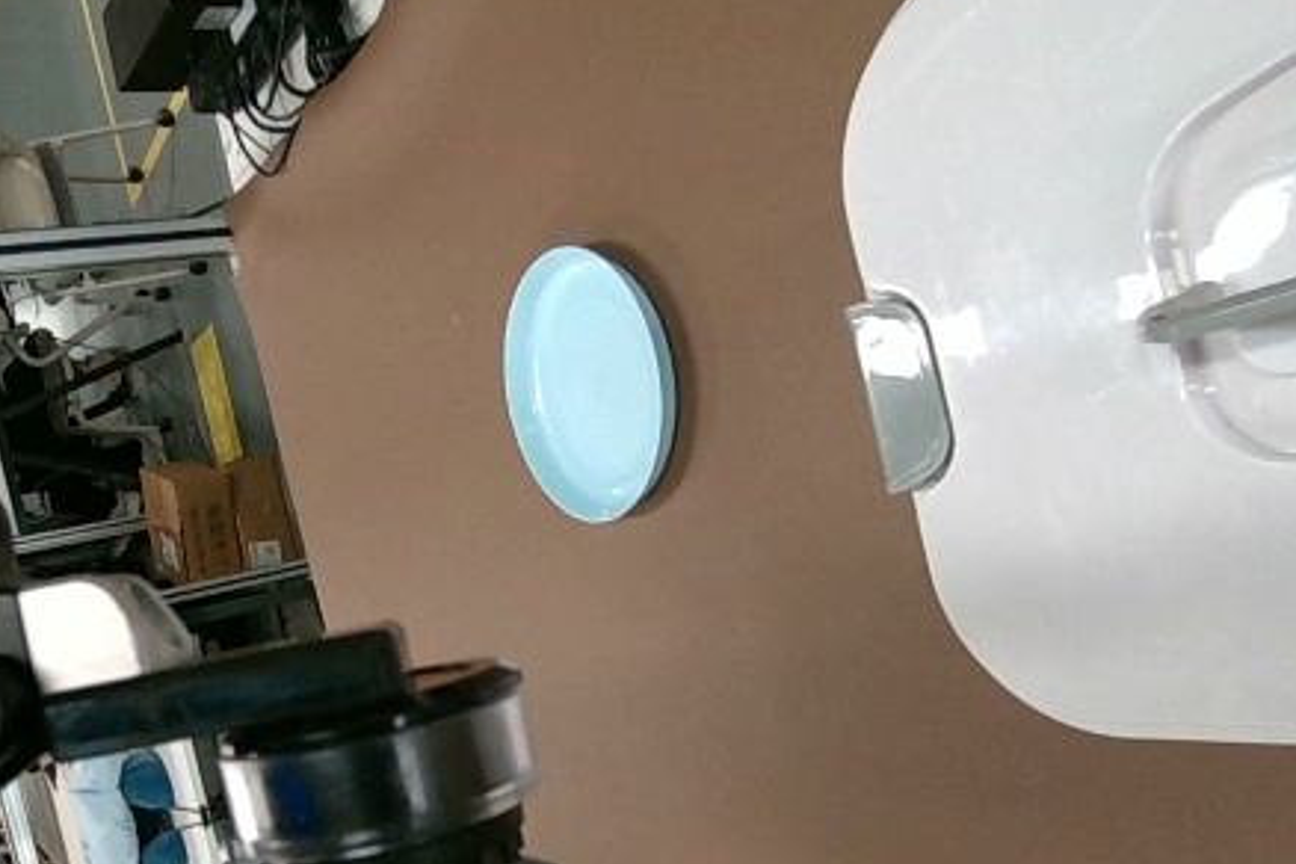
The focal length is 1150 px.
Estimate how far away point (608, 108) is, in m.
0.711
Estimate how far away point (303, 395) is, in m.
1.248
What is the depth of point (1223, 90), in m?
0.275
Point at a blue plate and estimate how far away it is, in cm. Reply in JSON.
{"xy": [584, 350], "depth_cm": 76.7}
